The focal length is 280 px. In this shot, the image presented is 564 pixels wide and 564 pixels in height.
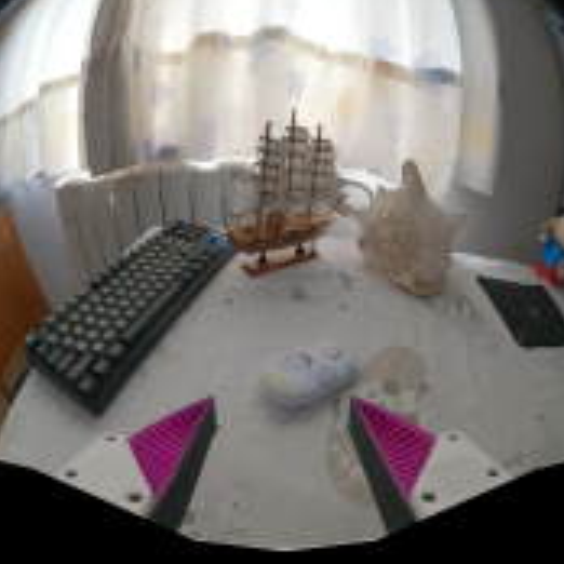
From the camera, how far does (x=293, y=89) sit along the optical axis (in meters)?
0.544

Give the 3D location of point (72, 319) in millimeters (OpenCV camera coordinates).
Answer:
(-234, 39, 250)

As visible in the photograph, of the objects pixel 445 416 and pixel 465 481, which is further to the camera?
pixel 445 416

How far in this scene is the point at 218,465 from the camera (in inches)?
7.41

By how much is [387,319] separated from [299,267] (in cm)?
16.5

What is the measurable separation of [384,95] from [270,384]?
0.634 metres

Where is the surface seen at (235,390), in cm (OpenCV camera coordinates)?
(-4.5, 10.3, 25.5)

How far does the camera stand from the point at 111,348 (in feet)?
0.781

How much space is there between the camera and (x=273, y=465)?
0.633 feet

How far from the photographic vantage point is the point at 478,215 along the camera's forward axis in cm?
74.0

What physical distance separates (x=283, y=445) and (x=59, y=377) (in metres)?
0.220

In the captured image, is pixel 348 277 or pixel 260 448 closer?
pixel 260 448

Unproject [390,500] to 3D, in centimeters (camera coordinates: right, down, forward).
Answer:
(3.7, 7.4, 6.9)

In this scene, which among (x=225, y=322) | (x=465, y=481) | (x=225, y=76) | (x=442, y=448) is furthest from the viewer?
(x=225, y=76)

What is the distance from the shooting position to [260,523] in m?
0.148

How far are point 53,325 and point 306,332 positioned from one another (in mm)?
302

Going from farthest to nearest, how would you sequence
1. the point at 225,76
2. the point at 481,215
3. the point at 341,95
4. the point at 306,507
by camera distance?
the point at 481,215
the point at 341,95
the point at 225,76
the point at 306,507

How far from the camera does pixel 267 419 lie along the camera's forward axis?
0.757 feet

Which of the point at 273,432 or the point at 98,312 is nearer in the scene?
the point at 273,432

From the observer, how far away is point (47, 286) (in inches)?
37.43

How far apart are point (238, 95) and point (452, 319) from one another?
2.143 ft

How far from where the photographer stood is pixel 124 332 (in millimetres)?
260

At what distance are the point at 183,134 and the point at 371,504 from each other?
2.652 feet
